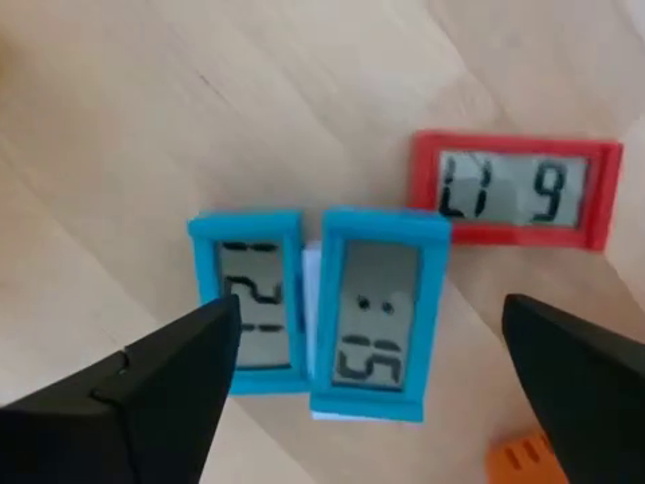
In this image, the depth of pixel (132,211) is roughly 155 mm.
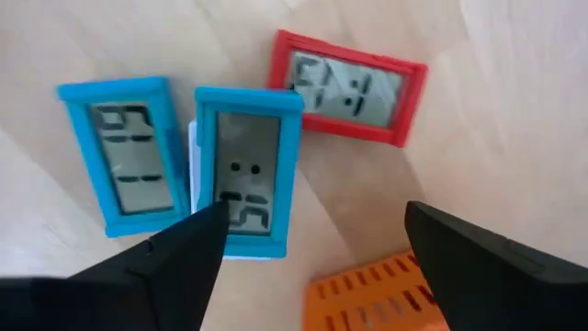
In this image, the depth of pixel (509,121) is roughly 145 mm.
